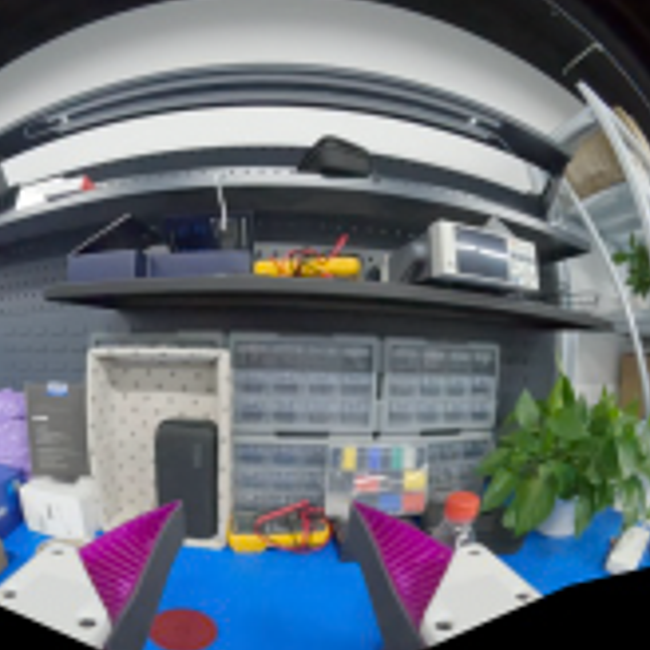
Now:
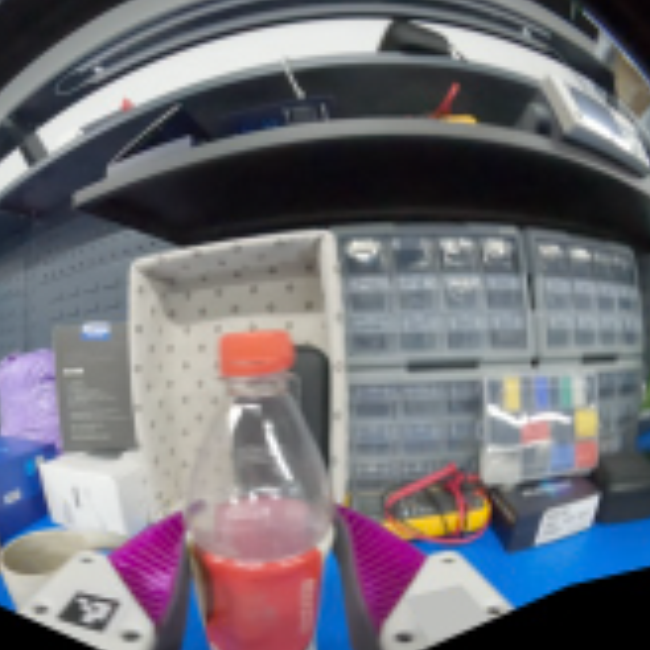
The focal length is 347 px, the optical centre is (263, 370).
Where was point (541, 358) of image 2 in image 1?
[381, 432]
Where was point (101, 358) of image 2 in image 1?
[61, 410]
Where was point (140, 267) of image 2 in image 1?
[94, 354]
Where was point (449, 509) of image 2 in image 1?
[299, 530]
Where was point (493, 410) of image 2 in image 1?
[332, 469]
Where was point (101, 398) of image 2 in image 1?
[61, 438]
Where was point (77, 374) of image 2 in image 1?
[43, 420]
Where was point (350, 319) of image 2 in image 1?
[237, 400]
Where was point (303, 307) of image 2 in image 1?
[205, 390]
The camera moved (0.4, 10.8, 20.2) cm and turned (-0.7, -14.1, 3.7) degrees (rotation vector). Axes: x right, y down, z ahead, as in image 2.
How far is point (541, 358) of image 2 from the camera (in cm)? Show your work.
Same point in image 1: (381, 432)
Lens distortion: too large to triangulate
Depth: about 35.3 cm
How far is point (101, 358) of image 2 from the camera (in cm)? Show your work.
Same point in image 1: (61, 410)
Lens distortion: too large to triangulate
Depth: about 46.7 cm
